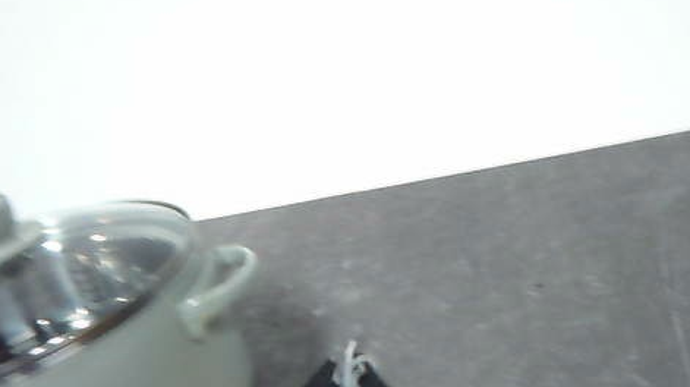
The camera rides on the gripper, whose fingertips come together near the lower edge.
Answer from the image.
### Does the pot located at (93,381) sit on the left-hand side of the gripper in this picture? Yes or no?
yes

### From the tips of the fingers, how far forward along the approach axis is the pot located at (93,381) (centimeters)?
It's 17.1 cm.

